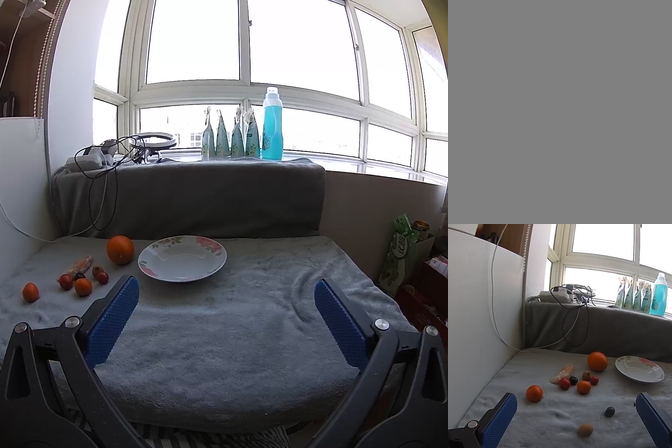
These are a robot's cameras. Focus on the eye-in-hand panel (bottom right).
Prompt: Estimate how far the dark plum @ (609, 411) lies from point (620, 239) in the physical scene. Tell me briefly.
Response: I'd say 143.0 cm.

Prompt: For the dark plum @ (609, 411) and the flowered white plate @ (639, 369), whose distance to the camera is larger? Tell me briefly.
Response: The flowered white plate.

Prompt: Checking: how far is point (575, 305) from the brown kiwi @ (585, 430)? Tell me briefly.
Response: They're about 44.1 cm apart.

Prompt: How much distance separates the camera from the brown kiwi @ (585, 430)? Tell me briefly.
Response: Depth: 20.7 cm.

